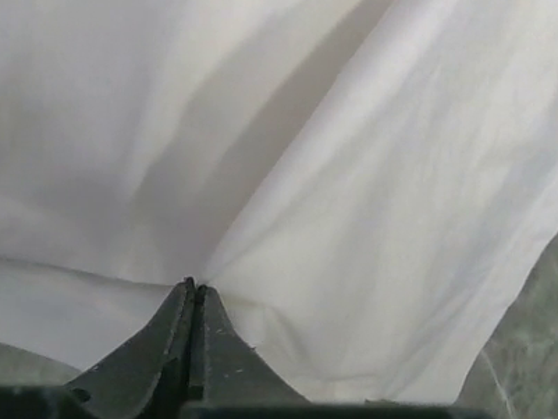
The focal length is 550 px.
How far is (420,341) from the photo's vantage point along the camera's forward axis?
0.250 meters

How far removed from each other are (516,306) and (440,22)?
15.8 centimetres

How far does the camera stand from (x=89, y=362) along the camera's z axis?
0.186 meters

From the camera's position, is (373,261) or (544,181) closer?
(373,261)

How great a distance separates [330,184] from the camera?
7.66 inches

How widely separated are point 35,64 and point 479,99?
0.162 m

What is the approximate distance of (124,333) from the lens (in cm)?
18.7

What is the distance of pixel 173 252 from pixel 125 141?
43mm

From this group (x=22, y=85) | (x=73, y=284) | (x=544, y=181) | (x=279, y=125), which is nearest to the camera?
(x=22, y=85)

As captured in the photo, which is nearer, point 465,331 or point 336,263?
point 336,263

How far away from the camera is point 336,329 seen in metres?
0.218

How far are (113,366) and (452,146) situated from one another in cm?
17.3

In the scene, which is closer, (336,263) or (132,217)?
(132,217)

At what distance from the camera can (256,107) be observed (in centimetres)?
19.4

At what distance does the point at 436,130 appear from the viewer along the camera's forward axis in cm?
21.4

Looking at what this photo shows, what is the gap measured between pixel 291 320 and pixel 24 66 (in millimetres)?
127

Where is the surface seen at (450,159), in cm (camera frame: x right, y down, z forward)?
(6.6, -1.9, 22.2)

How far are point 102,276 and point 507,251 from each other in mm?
189

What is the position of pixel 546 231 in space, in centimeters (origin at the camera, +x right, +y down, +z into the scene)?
(12.7, 1.1, 27.5)

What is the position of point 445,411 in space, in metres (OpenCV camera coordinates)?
(0.010, 0.013, 0.034)

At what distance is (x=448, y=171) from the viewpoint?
0.224 meters

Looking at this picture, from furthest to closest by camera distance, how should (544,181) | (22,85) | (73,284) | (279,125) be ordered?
1. (544,181)
2. (279,125)
3. (73,284)
4. (22,85)

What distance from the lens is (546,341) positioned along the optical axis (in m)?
0.303
